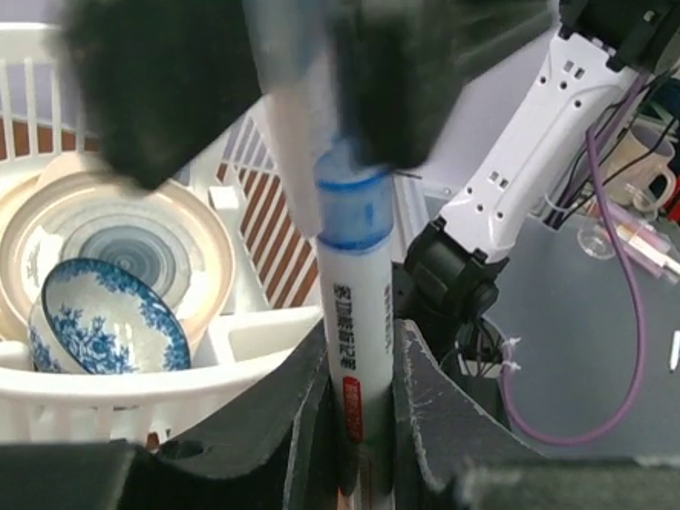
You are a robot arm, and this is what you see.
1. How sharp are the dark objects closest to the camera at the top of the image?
They are noticeably blurred.
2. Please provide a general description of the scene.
A white marker with blue near its top and dark printed characters is held upright between dark gripper jaws. On the left, a white slatted rack or basket contains dishes, including a blue-and-white patterned bowl. On the right, a white and black robotic arm and a purple cable appear beside a grey surface with assorted items.
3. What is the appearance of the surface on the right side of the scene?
It is a plain, dark grey surface.
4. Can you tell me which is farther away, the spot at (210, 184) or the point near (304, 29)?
the spot at (210, 184)
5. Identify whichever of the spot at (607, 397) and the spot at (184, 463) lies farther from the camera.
the spot at (607, 397)
